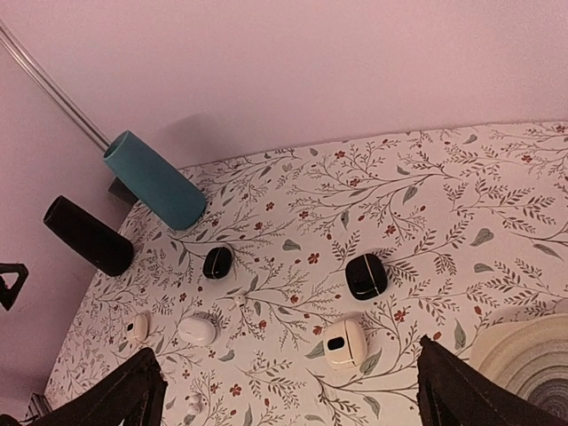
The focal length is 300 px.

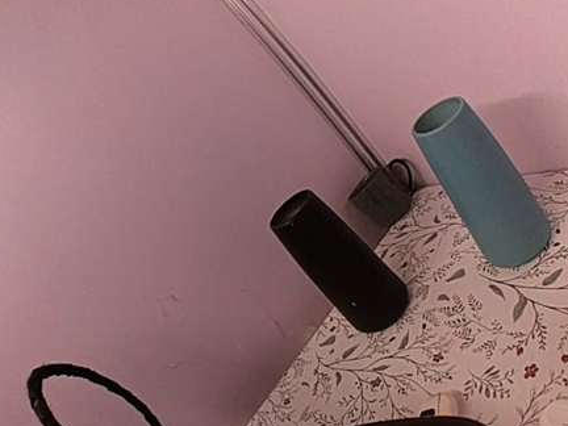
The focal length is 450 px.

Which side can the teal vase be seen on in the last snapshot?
Right.

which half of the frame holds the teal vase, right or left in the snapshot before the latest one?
Left.

